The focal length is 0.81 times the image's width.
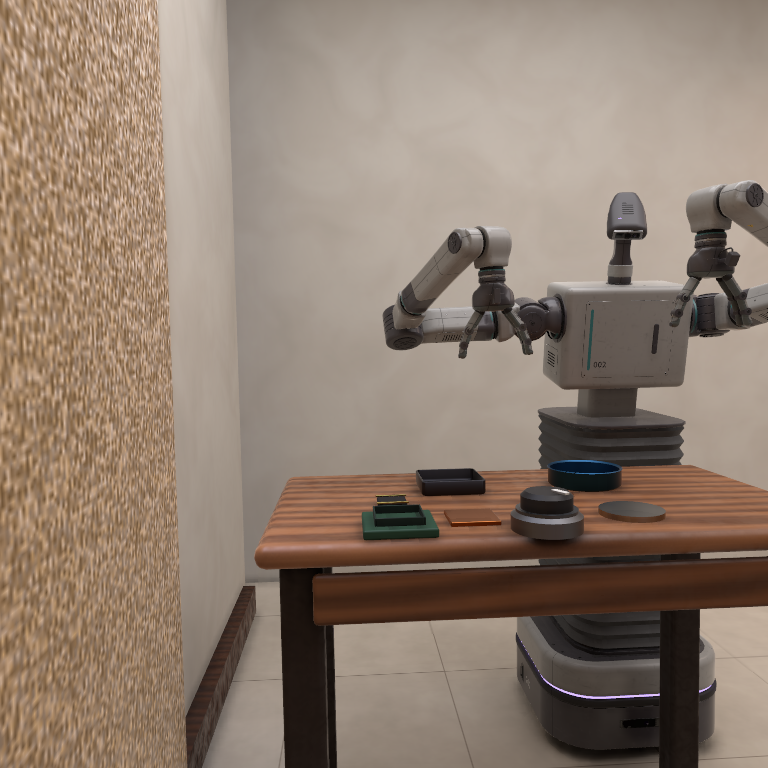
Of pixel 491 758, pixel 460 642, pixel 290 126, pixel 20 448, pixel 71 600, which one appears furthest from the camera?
pixel 290 126

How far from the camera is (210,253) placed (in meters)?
2.116

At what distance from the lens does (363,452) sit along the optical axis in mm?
2930

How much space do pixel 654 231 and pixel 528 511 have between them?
2.384 metres

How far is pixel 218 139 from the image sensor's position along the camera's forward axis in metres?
2.295

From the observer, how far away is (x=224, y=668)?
1.950 metres

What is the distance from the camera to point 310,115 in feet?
9.284

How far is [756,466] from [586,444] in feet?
6.219

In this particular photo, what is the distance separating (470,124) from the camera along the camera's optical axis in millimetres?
2872

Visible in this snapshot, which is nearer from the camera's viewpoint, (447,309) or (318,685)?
(318,685)

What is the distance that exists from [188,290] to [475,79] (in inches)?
71.44

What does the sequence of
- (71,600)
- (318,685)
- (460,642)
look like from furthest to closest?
(460,642), (318,685), (71,600)

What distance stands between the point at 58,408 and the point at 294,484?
86.1 centimetres

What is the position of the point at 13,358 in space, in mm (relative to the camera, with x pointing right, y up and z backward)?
(-292, 20, -497)

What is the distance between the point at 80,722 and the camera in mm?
603

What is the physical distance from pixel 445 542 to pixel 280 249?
7.002 feet

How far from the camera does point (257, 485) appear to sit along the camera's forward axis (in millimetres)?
2911

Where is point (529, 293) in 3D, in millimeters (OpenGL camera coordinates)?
(676, 420, -2932)

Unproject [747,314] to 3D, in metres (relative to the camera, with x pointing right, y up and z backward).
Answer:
(0.752, 0.144, -1.307)

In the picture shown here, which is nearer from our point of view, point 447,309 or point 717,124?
point 447,309

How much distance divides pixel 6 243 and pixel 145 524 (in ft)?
1.402

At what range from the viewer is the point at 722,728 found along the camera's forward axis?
1763 millimetres

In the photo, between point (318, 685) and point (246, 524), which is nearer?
point (318, 685)
